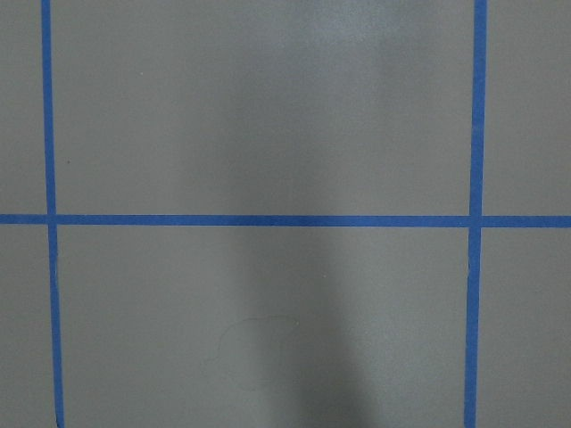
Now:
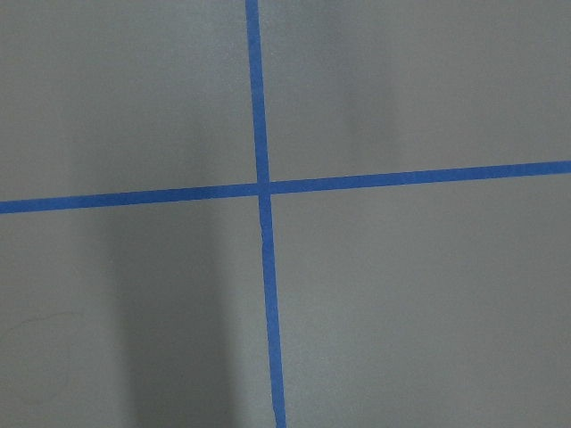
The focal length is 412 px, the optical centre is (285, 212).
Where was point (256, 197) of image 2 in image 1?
[467, 229]
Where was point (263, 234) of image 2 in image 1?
[470, 265]
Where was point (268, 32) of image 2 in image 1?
[494, 71]
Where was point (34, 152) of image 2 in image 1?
[264, 174]
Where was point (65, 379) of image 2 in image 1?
[277, 373]
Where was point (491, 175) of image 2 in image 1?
out of view
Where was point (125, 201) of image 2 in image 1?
[342, 223]
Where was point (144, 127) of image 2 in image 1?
[365, 157]
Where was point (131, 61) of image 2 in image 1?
[357, 95]
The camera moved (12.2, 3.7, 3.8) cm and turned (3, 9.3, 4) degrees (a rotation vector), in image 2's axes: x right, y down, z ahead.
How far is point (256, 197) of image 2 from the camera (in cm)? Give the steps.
In image 1: (467, 229)
Lens distortion: small
Without the rotation = (467, 229) rotated by (-3, -9.3, -4) degrees = (394, 239)
Shift in x = 394 - 256 = 138 px
Pixels from centre = 394 - 285 = 109 px
Depth = (focal length * move right - pixels from centre * move ahead) / shift = (412 * 12.2 - 109 * 3.8) / 138 = (5026.4 - 414.2) / 138 = 4612.2 / 138 = 33.4 cm
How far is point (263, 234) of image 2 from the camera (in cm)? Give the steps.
In image 1: (470, 265)
Lens distortion: small
Without the rotation = (470, 265) rotated by (-3, -9.3, -4) degrees = (399, 273)
Shift in x = 399 - 263 = 136 px
Pixels from centre = 399 - 285 = 114 px
Depth = (focal length * move right - pixels from centre * move ahead) / shift = (412 * 12.2 - 114 * 3.8) / 136 = (5026.4 - 433.2) / 136 = 4593.2 / 136 = 33.8 cm
